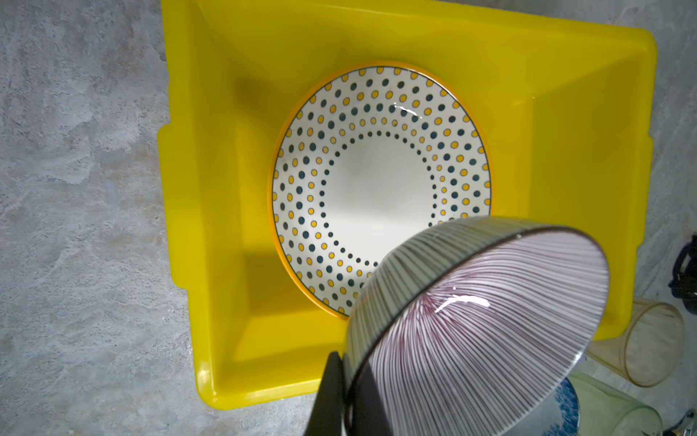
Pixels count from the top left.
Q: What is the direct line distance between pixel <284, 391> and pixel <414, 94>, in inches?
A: ~9.4 in
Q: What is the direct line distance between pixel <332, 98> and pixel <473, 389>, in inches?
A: ~8.0 in
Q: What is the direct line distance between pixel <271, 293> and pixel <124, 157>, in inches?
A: ~6.8 in
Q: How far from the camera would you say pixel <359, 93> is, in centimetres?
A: ~20.6 cm
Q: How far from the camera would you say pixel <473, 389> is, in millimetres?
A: ~128 mm
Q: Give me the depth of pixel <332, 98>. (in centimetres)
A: ~19.6 cm
